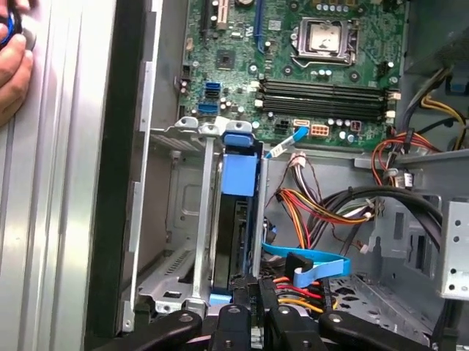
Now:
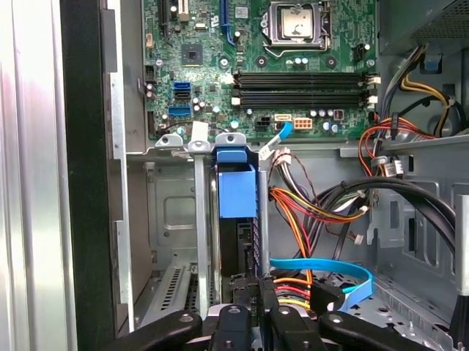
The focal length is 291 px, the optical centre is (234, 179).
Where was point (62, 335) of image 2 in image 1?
[81, 295]
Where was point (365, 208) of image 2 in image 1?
[369, 215]
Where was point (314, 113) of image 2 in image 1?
[332, 122]
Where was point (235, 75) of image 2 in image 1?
[261, 80]
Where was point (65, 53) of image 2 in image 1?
[114, 43]
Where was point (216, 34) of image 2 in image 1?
[249, 42]
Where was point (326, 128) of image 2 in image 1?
[342, 137]
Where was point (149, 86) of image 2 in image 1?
[184, 83]
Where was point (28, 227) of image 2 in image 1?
[67, 196]
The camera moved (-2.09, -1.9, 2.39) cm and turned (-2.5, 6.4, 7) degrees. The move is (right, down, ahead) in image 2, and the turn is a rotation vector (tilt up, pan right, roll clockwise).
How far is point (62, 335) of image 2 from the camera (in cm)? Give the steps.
Match in image 1: (81, 295)
Lens distortion: small
Without the rotation = (81, 295) rotated by (2.5, -6.4, -7) degrees = (56, 308)
Disparity in y = 308 - 335 = -27 px
Pixels from centre = 308 - 179 = 129 px
Depth = (focal length · move down - pixels from centre · move ahead) / disparity = (291 · (-1.9) - 129 · 2.39) / (-27) = (-552.9 - 308.31) / (-27) = -861.21 / (-27) = 31.9 cm
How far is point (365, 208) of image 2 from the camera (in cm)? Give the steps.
Match in image 1: (369, 215)
Lens distortion: small
Without the rotation = (369, 215) rotated by (2.5, -6.4, -7) degrees = (333, 187)
Disparity in x = 333 - 365 = -32 px
Pixels from centre = 333 - 234 = 99 px
Depth = (focal length · move right - pixels from centre · move ahead) / disparity = (291 · (-2.09) - 99 · 2.39) / (-32) = (-608.19 - 236.61) / (-32) = -844.8 / (-32) = 26.4 cm
